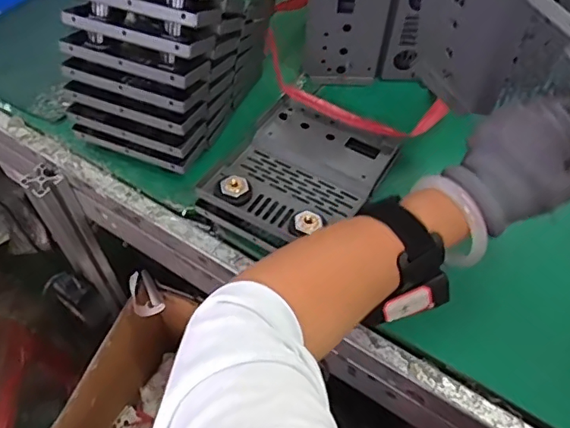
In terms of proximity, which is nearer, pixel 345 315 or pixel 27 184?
pixel 345 315

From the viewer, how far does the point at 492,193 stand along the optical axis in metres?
0.350

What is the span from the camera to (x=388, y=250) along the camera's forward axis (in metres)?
0.339

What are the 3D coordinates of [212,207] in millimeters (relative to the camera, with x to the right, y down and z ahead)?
(-74, -7, 529)

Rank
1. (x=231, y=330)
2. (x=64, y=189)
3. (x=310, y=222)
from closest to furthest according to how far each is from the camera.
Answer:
(x=231, y=330) < (x=310, y=222) < (x=64, y=189)

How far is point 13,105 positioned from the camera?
65.7 cm

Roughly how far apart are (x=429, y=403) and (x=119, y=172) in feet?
1.360

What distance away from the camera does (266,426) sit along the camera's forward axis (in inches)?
8.45

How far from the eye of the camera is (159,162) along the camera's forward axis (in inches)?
22.79

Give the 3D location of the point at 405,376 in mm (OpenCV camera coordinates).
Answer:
(111, 151, 484)

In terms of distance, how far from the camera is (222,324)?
10.87 inches

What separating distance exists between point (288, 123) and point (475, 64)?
0.224 m

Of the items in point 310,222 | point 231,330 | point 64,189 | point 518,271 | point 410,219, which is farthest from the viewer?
point 64,189

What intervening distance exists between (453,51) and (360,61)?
20.3 cm

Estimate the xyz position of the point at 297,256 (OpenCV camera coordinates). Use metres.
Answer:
(0.009, 0.031, 0.370)

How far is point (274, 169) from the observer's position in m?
0.580

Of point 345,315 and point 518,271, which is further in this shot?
point 518,271

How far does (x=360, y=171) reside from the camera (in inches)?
23.05

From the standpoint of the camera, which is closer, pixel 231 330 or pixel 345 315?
pixel 231 330

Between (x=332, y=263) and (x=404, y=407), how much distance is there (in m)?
0.261

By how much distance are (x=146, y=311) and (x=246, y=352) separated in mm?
597

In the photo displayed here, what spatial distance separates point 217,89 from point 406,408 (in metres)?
0.397

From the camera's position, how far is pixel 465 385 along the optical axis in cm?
48.0
